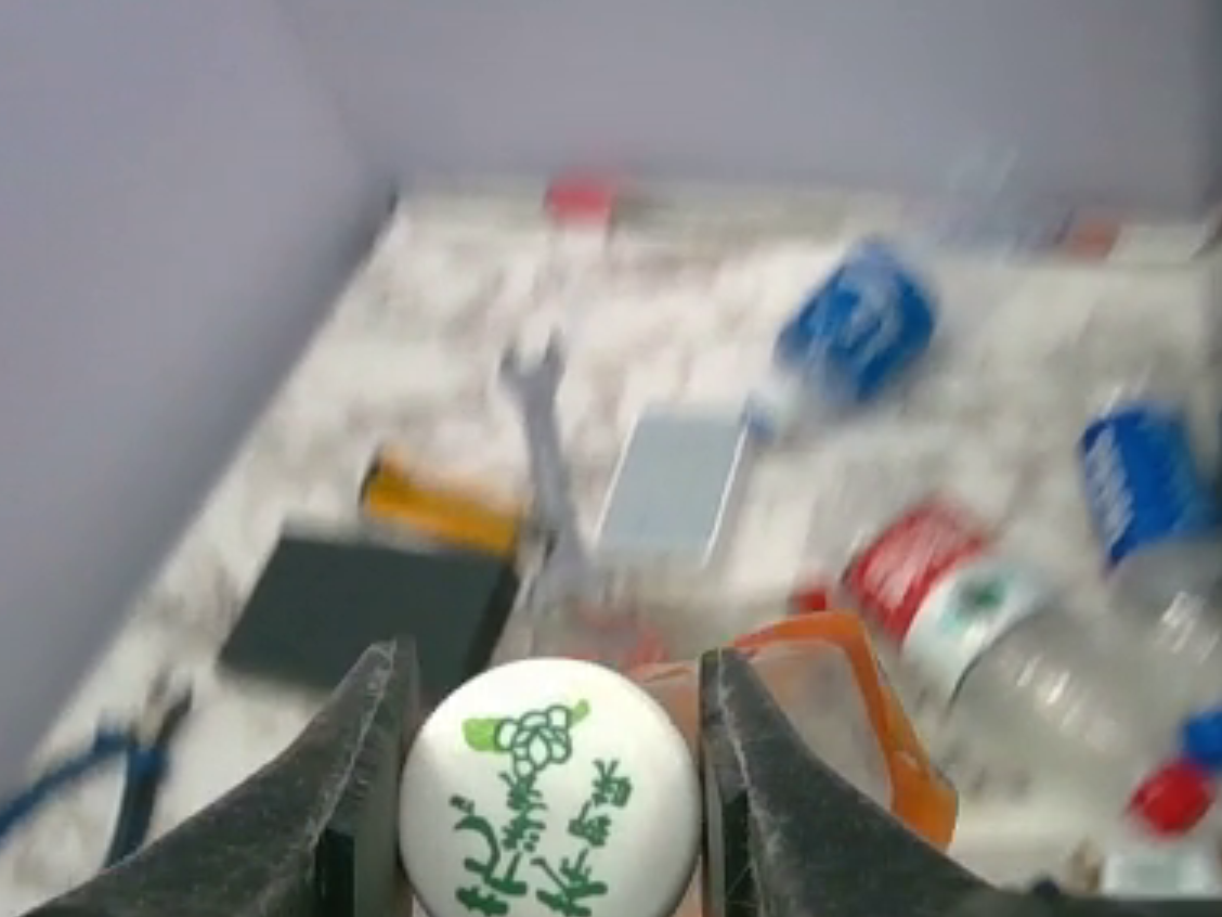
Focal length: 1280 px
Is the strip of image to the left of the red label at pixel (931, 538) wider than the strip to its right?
Yes
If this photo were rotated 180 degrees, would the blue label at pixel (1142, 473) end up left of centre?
Yes
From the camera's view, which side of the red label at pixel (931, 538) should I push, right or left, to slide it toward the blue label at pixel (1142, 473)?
Left
